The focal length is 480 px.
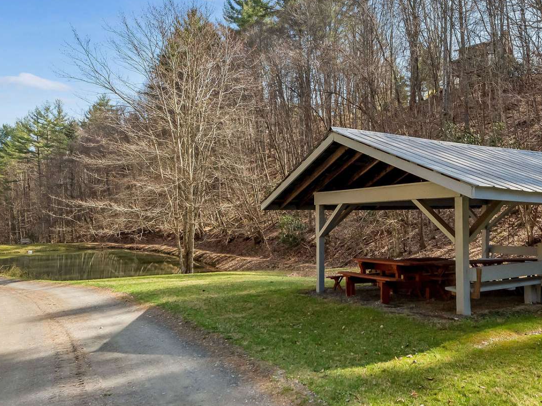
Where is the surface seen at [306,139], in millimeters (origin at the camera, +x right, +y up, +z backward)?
(2044, 3682, -26811)

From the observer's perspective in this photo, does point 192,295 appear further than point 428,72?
No

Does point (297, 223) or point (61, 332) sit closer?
point (61, 332)

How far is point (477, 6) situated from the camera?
804 inches

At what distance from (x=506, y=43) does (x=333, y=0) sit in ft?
30.3

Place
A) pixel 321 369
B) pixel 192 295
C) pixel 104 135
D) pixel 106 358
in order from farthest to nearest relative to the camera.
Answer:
1. pixel 104 135
2. pixel 192 295
3. pixel 106 358
4. pixel 321 369

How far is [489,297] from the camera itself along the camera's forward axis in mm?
9693

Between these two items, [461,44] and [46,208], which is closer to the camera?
[461,44]

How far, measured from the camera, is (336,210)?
31.9ft

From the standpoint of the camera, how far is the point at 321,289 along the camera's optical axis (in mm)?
10661

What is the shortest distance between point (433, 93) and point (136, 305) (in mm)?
17584

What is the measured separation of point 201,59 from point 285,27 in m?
9.58

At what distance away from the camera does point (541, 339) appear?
262 inches

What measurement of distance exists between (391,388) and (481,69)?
65.6 feet

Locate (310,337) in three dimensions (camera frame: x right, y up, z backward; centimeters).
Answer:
(61, -205, -738)

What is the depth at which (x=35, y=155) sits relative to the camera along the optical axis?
53.5 metres

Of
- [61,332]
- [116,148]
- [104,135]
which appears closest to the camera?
[61,332]

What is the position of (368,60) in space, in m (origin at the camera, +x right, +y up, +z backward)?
(4.56, 6.67, -21.73)

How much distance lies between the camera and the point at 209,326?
337 inches

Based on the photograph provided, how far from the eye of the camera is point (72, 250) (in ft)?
132

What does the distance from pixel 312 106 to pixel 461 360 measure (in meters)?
22.0

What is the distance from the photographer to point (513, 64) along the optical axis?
2076 centimetres

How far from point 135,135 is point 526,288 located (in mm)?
16185
